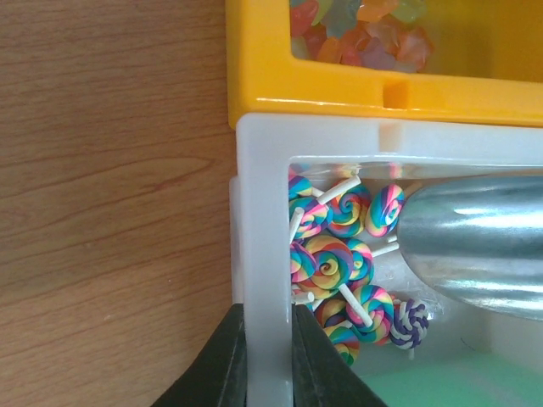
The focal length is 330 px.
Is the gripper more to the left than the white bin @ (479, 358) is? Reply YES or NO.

YES

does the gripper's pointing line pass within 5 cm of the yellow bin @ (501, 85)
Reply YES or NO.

NO

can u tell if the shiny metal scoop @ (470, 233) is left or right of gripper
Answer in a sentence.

For alignment with the shiny metal scoop @ (470, 233), the direction of travel is right.

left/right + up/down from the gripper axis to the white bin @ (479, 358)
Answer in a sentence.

The sideways and vertical offset from the gripper's axis to the white bin @ (479, 358) is 0.111 m to the right and 0.076 m down.

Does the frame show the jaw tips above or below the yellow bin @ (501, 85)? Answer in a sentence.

In the frame, the jaw tips are below the yellow bin @ (501, 85).

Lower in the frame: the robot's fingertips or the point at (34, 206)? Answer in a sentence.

In the frame, the robot's fingertips appear lower than the point at (34, 206).

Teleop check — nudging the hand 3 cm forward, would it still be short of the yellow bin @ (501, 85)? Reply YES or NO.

NO

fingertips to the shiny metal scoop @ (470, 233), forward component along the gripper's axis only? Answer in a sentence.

The gripper's remaining advance to be level with the shiny metal scoop @ (470, 233) is 0.038 m.

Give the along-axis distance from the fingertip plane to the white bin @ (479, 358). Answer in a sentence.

Moving straight along its axis, the tool tip reaches the level of the white bin @ (479, 358) after 0.053 m.

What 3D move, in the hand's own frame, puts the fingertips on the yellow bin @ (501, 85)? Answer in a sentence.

The fingertips will meet the yellow bin @ (501, 85) after a gripper-frame move of 0.059 m to the right, 0.064 m up and 0.017 m forward.

